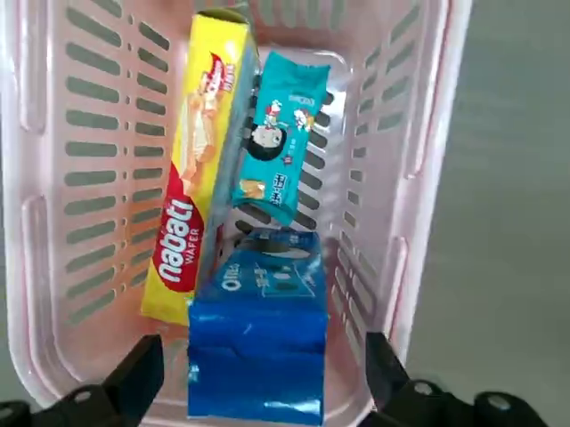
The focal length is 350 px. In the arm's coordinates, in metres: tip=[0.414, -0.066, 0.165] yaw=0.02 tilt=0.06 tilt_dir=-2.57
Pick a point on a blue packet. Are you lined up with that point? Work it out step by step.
Blue packet: at (256, 357)
Spot straight below the gripper: (267, 335)
Offset right in the picture ≈ -0.003 m
Offset up in the picture ≈ -0.003 m
Picture right, in the arm's axes = (cos(yaw), sin(yaw)) = (cos(0.02), sin(0.02)) = (1.000, 0.020)
Picture up, in the arm's axes = (-sin(yaw), cos(yaw)) = (-0.020, 1.000)
Move = offset right * picture right + offset up * picture up = -0.003 * (1.000, 0.020) + (-0.003) * (-0.020, 1.000) = (-0.003, -0.003) m
Goal = tip + move = (0.414, -0.066) + (-0.003, -0.003) = (0.411, -0.069) m
Distance to move = sqrt((-0.003)^2 + (-0.003)^2) = 0.004 m
Lined up (within 0.02 m)? 0.004 < 0.02, so yes
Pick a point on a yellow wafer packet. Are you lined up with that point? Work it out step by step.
Yellow wafer packet: at (199, 214)
Spot straight below the gripper: (267, 335)
Offset right in the picture ≈ -0.049 m
Offset up in the picture ≈ 0.046 m
Picture right, in the arm's axes = (cos(yaw), sin(yaw)) = (cos(0.02), sin(0.02)) = (1.000, 0.020)
Picture up, in the arm's axes = (-sin(yaw), cos(yaw)) = (-0.020, 1.000)
Move = offset right * picture right + offset up * picture up = -0.049 * (1.000, 0.020) + 0.046 * (-0.020, 1.000) = (-0.050, 0.045) m
Goal = tip + move = (0.414, -0.066) + (-0.050, 0.045) = (0.364, -0.021) m
Distance to move = sqrt((-0.050)^2 + 0.045^2) = 0.067 m
Lined up (within 0.02 m)? 0.067 >= 0.02, so no
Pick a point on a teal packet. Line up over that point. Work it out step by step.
Teal packet: at (280, 147)
Spot straight below the gripper: (267, 335)
Offset right in the picture ≈ -0.002 m
Offset up in the picture ≈ 0.089 m
Picture right, in the arm's axes = (cos(yaw), sin(yaw)) = (cos(0.02), sin(0.02)) = (1.000, 0.020)
Picture up, in the arm's axes = (-sin(yaw), cos(yaw)) = (-0.020, 1.000)
Move = offset right * picture right + offset up * picture up = -0.002 * (1.000, 0.020) + 0.089 * (-0.020, 1.000) = (-0.004, 0.089) m
Goal = tip + move = (0.414, -0.066) + (-0.004, 0.089) = (0.410, 0.023) m
Distance to move = sqrt((-0.004)^2 + 0.089^2) = 0.089 m
Lined up before moving (within 0.02 m)? 0.089 >= 0.02, so no
